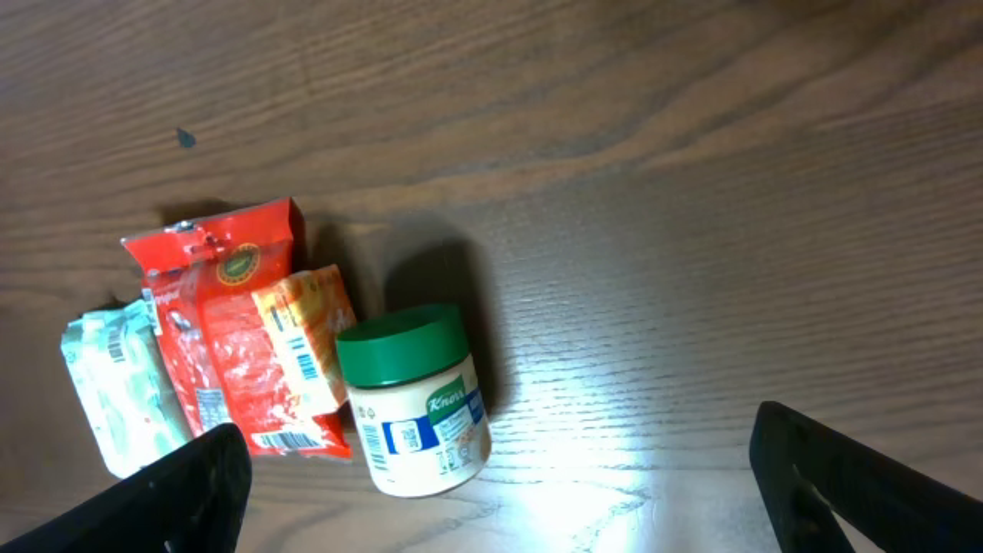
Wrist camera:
Project the centers of the green-lidded jar and the pale green packet at pixel <114, 383> onto the image's horizontal axis. Which end of the resulting interval, left or right, comes from the pale green packet at pixel <114, 383>?
=> Left
Sharing only one half of the picture, right or left, which half would mostly show the orange packet at pixel <307, 346>?
=> Left
If the camera rolled a full turn around its lens axis, which side of the image would the pale green packet at pixel <114, 383> be on, left or right?
=> Left
In pixel coordinates, is x of the red packet at pixel <231, 326> minus x of the green-lidded jar negative or positive?
=> Negative
With a dark bar growing down from the image's top, would the green-lidded jar stay uncovered longer than the red packet at pixel <231, 326>?
=> Yes
Cutting a taut straight cable from the camera to each object, which object, the pale green packet at pixel <114, 383> or the green-lidded jar, gets the longer cable?
=> The pale green packet
